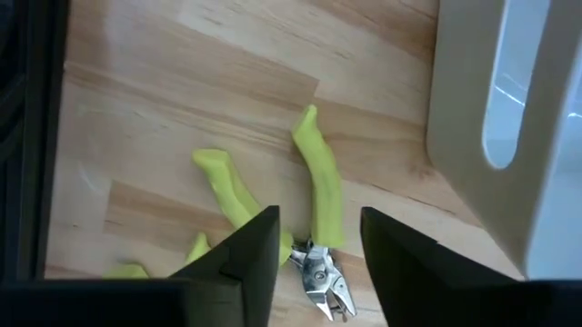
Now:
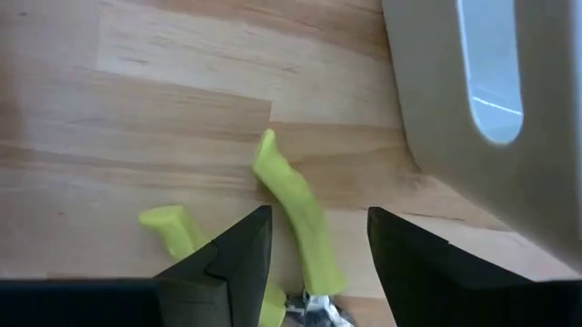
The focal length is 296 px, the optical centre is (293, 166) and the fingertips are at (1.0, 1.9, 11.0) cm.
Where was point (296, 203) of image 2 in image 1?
[320, 170]
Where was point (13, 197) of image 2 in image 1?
[93, 116]
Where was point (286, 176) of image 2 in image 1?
[318, 150]
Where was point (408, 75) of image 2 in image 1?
[442, 84]
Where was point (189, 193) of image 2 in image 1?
[235, 142]
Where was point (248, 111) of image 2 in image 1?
[297, 84]
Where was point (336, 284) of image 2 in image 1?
[336, 241]
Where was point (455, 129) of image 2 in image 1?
[466, 146]
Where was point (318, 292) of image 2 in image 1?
[321, 242]
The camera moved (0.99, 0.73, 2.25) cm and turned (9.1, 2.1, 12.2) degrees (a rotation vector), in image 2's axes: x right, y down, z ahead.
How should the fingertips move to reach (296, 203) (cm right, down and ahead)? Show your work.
Same point in image 1: (320, 170)
Lens distortion: small
Corrected for the turn = (320, 170) rotated by (-9.1, -2.1, -12.2) degrees = (315, 212)
Shift in x = 315 − 296 = 19 px
Pixels from centre = 315 − 293 = 22 px
Depth = (focal length × move right − pixels from centre × move ahead) ÷ shift = (296 × 0.99 − 22 × 2.25) ÷ 19 = (293.04 − 49.5) ÷ 19 = 243.54 ÷ 19 = 12.8 cm
Right of the camera = (x − centre x) × depth ÷ focal length = (296 − 293) × 12.8 ÷ 296 = 0.1 cm
Down from the camera = (y − centre y) × depth ÷ focal length = (203 − 166) × 12.8 ÷ 296 = 1.6 cm
From the fingertips = (right, down, depth) − fingertips = (0.1, 1.6, 12.8) − (1.0, 1.9, 11.0) = (-0.9, -0.3, 1.8) cm
Between the fingers? no
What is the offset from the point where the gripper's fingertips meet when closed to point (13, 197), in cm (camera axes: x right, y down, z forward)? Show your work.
Same point in image 1: (93, 116)
Lens distortion: small
Corrected for the turn = (93, 116) rotated by (-9.1, -2.1, -12.2) degrees = (76, 208)
Shift in x = 76 − 13 = 63 px
Pixels from centre = 76 − 293 = -217 px
Depth = (focal length × move right − pixels from centre × move ahead) ÷ shift = (296 × 0.99 − (-217) × 2.25) ÷ 63 = (293.04 − (-488.25)) ÷ 63 = 781.29 ÷ 63 = 12.4 cm
Right of the camera ≈ -11.9 cm
Down from the camera ≈ 1.3 cm
From the fingertips = (right, down, depth) − fingertips = (-11.9, 1.3, 12.4) − (1.0, 1.9, 11.0) = (-12.9, -0.6, 1.4) cm
Between the fingers? no
